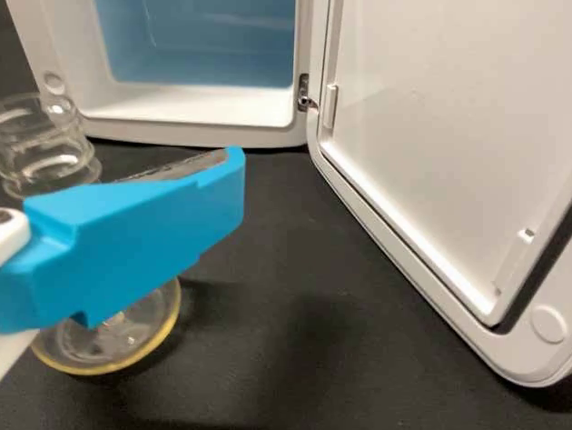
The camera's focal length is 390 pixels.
Query: From this vantage point, how far off is the spot at pixel 154,351 in inches?
Result: 8.7
Query: Say the depth of the spot at pixel 389,235. (in inches)
Result: 10.8
Query: From this vantage point, how far off is the spot at pixel 482,33 in inches?
Result: 7.2
Query: Can you tell me whether the spot at pixel 264,147 or the spot at pixel 349,251 is closer to the camera?
Result: spot at pixel 349,251
